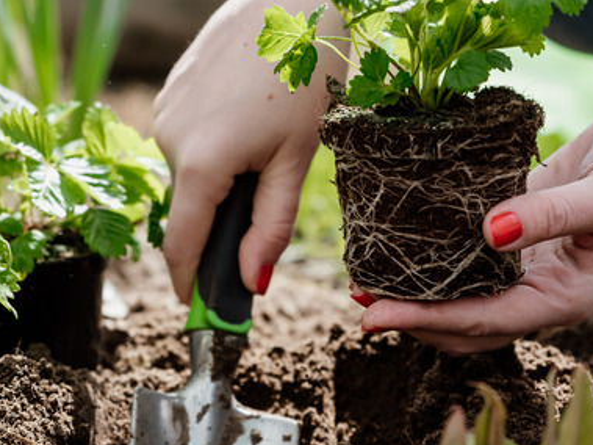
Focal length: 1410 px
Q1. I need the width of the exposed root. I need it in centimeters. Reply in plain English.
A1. My estimate is 10.8 cm.

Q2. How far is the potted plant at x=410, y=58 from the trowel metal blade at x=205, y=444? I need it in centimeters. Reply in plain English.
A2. 21.3 cm or so.

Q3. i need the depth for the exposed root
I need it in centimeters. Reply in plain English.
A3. Roughly 61.8 cm.

